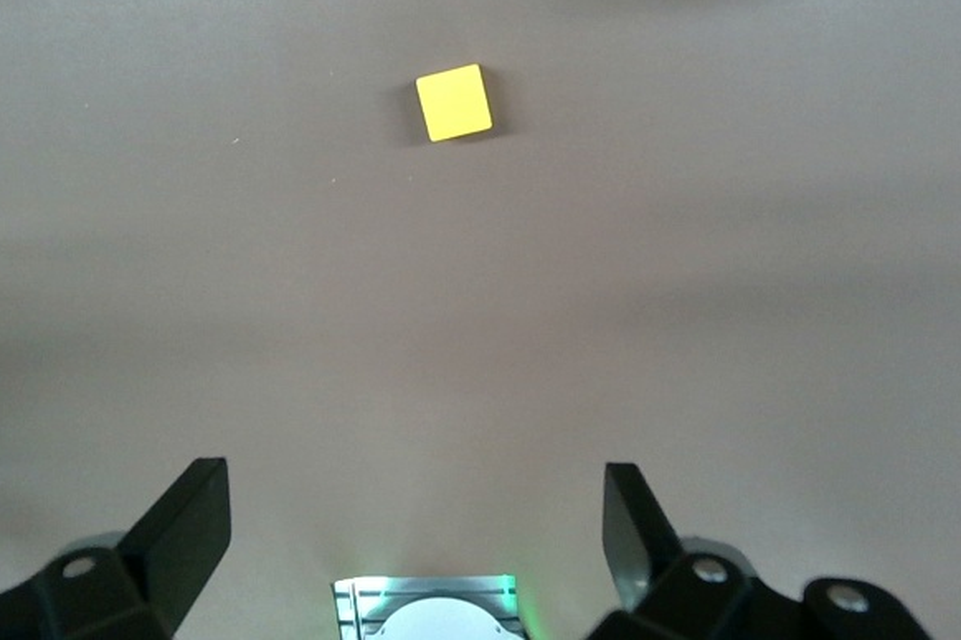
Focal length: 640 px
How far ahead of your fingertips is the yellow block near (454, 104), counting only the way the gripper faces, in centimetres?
34.7 centimetres
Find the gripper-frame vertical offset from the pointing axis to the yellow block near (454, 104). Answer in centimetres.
up: 13.0 centimetres
